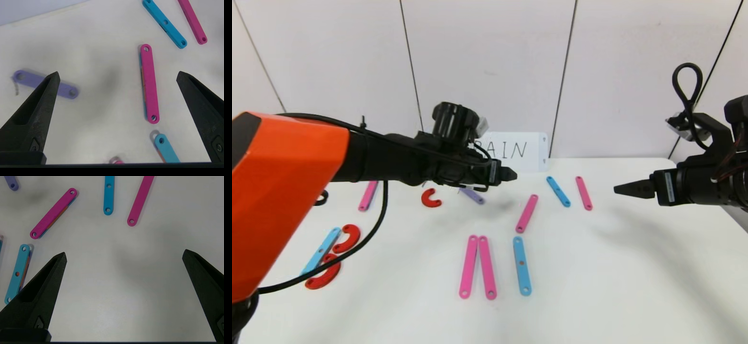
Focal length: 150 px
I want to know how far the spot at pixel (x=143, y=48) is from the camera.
Close to 24.9 cm.
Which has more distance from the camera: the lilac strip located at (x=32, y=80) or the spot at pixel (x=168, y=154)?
The spot at pixel (x=168, y=154) is deeper.
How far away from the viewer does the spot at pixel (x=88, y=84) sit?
That's 22.5 cm.
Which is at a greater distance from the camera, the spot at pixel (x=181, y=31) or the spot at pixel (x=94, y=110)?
Probably the spot at pixel (x=181, y=31).
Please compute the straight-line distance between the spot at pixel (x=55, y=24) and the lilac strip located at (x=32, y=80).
I'd say 9.5 cm.
